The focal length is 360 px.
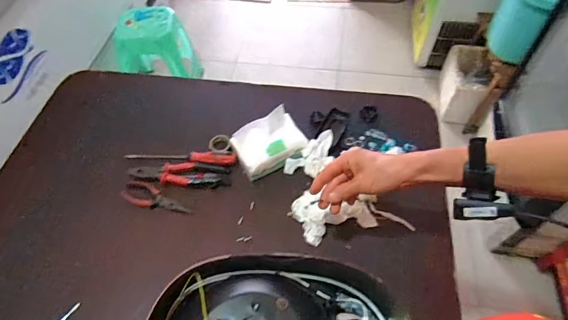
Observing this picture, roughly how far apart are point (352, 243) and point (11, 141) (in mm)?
1145

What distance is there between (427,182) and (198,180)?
456 millimetres

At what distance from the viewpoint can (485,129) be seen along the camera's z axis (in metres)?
1.588

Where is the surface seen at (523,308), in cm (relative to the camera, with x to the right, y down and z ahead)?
(84.9, 52.7, 127.9)

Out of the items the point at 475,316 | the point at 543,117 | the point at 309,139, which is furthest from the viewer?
the point at 543,117

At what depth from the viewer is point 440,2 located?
161.5 cm

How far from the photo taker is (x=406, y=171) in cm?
49.3

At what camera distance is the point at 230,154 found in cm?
76.8

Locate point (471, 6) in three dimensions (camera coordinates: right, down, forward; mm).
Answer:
(842, -691, 1621)

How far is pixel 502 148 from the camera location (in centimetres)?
44.2

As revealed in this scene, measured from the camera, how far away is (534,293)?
1290 mm

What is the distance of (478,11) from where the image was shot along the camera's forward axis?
1643mm

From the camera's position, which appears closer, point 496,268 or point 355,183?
point 355,183

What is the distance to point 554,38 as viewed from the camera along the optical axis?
4.250 ft

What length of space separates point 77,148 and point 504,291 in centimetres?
147.0

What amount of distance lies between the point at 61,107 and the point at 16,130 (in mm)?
465

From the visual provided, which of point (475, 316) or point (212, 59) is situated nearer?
point (475, 316)

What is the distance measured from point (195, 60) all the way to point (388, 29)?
1.184 m

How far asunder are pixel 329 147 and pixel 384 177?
10.43 inches

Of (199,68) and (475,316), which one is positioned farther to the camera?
(199,68)

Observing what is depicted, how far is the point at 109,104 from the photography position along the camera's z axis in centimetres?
91.4

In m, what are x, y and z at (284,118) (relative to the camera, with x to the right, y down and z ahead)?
(0.001, -0.088, 0.769)

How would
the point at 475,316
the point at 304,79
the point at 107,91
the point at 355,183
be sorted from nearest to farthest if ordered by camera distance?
the point at 355,183 → the point at 107,91 → the point at 475,316 → the point at 304,79
